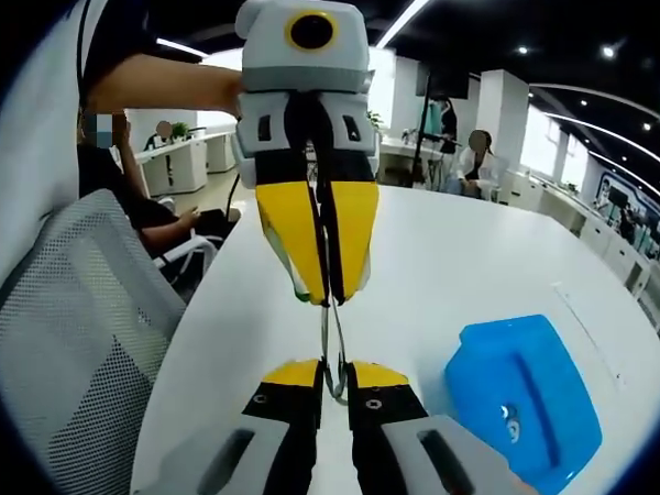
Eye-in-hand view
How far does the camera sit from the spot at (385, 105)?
3486 millimeters

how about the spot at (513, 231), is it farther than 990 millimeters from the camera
no

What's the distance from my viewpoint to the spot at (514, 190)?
2677 millimeters

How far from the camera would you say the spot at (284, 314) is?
228 millimeters

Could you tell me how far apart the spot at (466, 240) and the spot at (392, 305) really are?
260 millimeters

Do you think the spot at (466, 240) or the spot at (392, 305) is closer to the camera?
the spot at (392, 305)

